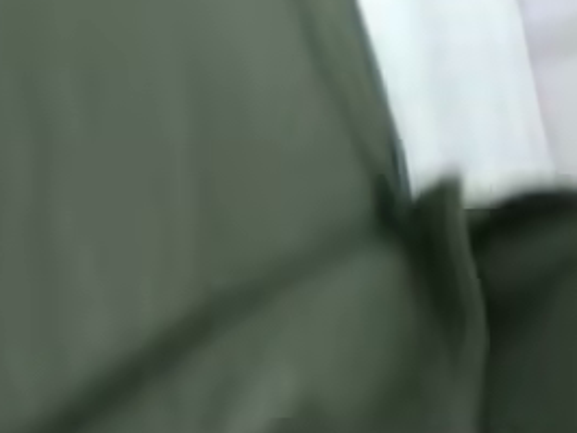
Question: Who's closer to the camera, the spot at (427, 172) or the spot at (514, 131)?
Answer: the spot at (427, 172)

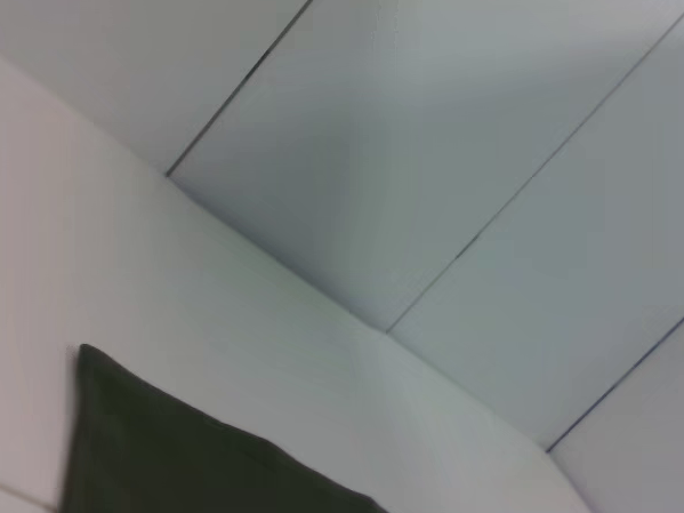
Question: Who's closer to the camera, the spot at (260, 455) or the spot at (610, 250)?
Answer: the spot at (260, 455)

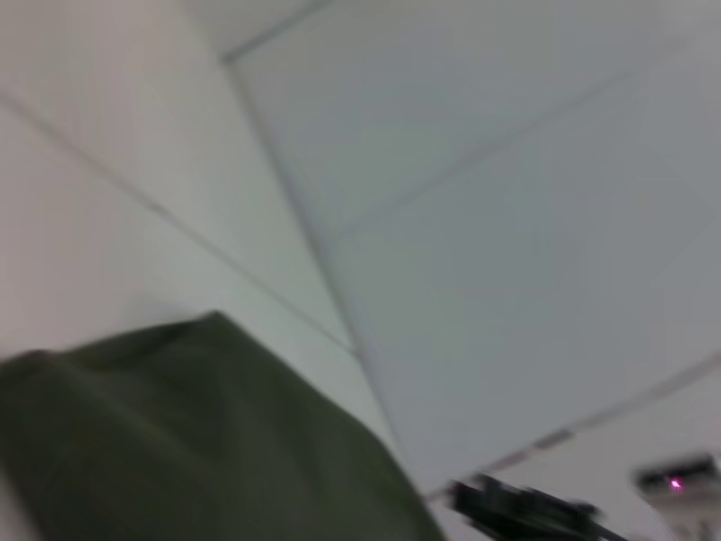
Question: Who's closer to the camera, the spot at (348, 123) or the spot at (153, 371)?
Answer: the spot at (153, 371)

